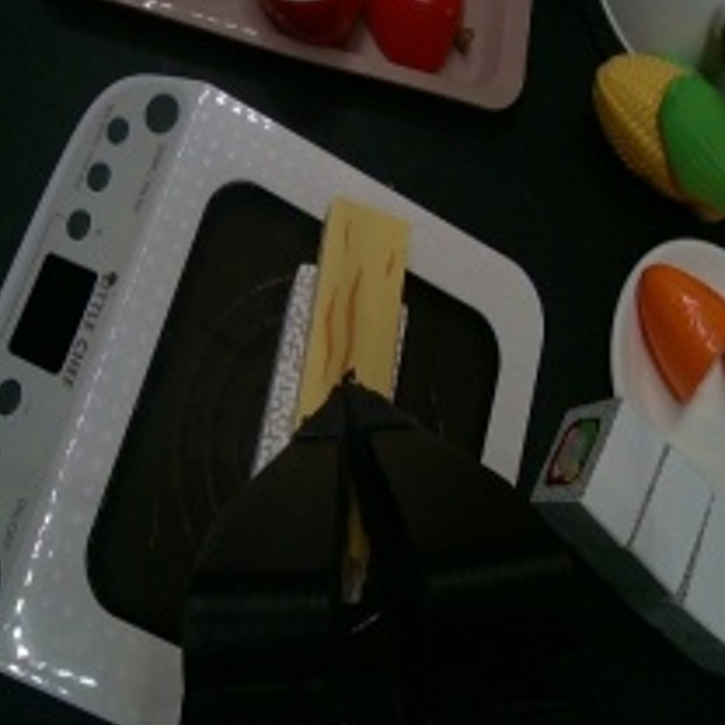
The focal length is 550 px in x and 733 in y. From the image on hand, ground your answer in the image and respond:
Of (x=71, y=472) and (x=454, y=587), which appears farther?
(x=71, y=472)

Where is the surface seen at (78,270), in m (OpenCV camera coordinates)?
(-0.097, -0.024, 0.181)

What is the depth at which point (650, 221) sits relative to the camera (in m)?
0.273

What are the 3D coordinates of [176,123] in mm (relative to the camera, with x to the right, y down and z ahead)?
(-67, -65, 192)

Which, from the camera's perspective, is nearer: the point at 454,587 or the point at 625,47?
the point at 454,587

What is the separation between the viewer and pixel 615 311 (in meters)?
0.260

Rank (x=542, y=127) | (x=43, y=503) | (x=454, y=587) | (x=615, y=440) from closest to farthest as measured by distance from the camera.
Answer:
(x=454, y=587) → (x=43, y=503) → (x=615, y=440) → (x=542, y=127)

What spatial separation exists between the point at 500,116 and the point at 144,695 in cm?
23.1

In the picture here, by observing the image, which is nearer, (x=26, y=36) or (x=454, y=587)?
(x=454, y=587)

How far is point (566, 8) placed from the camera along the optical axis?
278 millimetres

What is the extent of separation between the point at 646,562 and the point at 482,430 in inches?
2.72

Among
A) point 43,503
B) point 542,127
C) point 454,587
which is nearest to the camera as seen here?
point 454,587

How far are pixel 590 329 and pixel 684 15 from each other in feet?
0.384

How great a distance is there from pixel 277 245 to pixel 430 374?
0.067m

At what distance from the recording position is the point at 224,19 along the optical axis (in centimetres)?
22.7

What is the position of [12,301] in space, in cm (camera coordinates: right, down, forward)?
(-11.9, -1.5, 17.8)

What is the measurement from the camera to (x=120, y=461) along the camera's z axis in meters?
0.175

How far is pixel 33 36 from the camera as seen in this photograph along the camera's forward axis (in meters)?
0.211

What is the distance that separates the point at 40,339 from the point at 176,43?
0.112 metres

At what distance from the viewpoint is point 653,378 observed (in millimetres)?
256

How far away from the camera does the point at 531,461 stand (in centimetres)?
24.0

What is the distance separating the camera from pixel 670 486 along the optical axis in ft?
0.691

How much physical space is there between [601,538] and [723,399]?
10.2 cm
